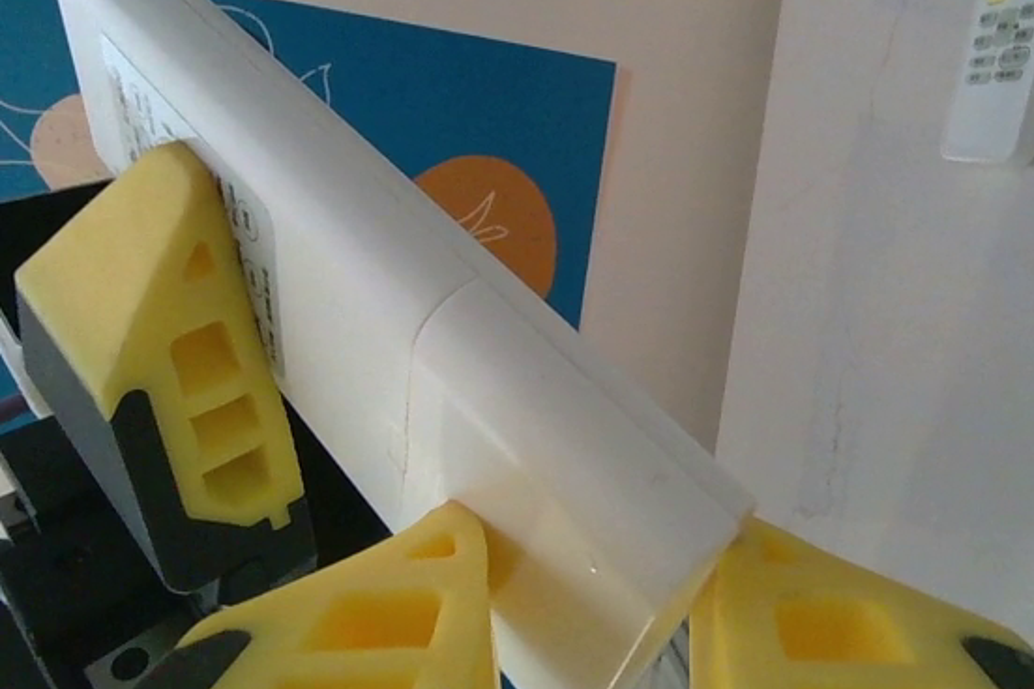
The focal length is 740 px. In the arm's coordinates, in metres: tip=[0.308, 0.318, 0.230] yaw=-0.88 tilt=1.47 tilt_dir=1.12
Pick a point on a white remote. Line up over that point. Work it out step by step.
White remote: at (375, 309)
Spot straight below the gripper: (606, 553)
Error right in the image: about 0.018 m (measured parallel to the ground, though from here the point appears left of the landing spot)
Error up in the image: about 0.020 m
Image right, in the arm's axes = (cos(yaw), sin(yaw)) = (cos(-0.88), sin(-0.88)) = (0.637, -0.771)
Image up, in the arm's axes = (-sin(yaw), cos(yaw)) = (0.771, 0.637)
Move = error right * image right + error up * image up = 0.018 * (0.637, -0.771) + 0.020 * (0.771, 0.637) = (0.027, -0.001) m
Goal = tip + move = (0.308, 0.318) + (0.027, -0.001) = (0.335, 0.317) m
Distance to move = sqrt(0.027^2 + (-0.001)^2) = 0.027 m
Lined up already (within 0.02 m)? 0.027 >= 0.02, so no
